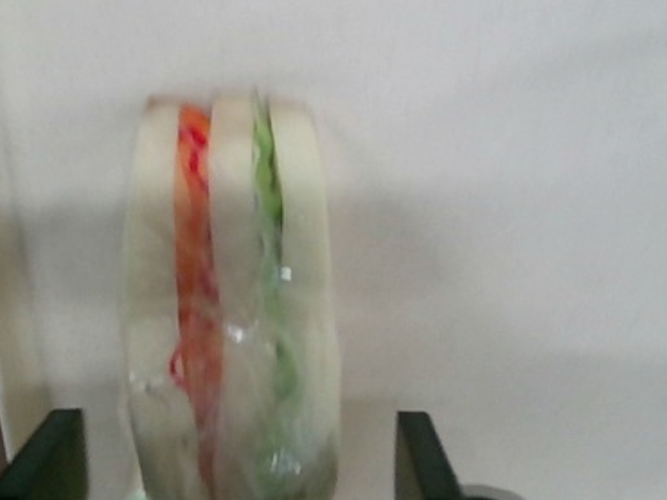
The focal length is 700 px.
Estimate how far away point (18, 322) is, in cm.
21.9
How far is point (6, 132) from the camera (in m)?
0.209
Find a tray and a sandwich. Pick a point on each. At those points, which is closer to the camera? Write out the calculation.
Tray: at (579, 42), depth ≈ 18.9 cm
Sandwich: at (227, 308), depth ≈ 16.1 cm
Comparison: 16.1 < 18.9
Closer: sandwich
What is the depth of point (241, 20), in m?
0.197
